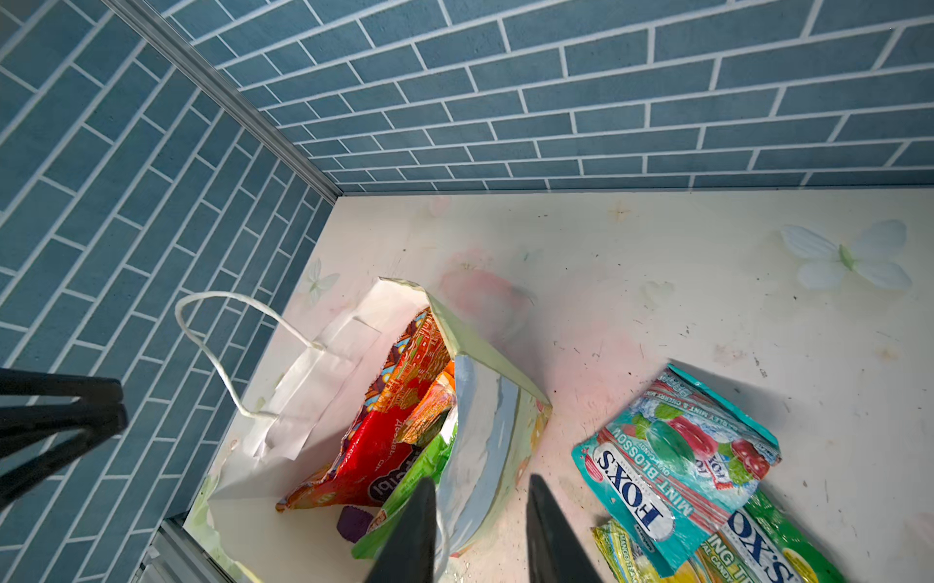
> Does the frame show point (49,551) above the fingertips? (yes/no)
No
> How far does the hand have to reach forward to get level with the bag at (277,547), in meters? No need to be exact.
~0.07 m
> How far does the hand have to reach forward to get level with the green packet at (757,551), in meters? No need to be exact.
~0.11 m
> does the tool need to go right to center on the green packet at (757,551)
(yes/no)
Yes
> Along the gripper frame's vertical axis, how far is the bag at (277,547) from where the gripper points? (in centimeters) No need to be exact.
16 cm down
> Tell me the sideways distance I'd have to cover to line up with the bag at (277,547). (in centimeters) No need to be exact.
14 cm to the left
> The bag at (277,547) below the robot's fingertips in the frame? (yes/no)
Yes
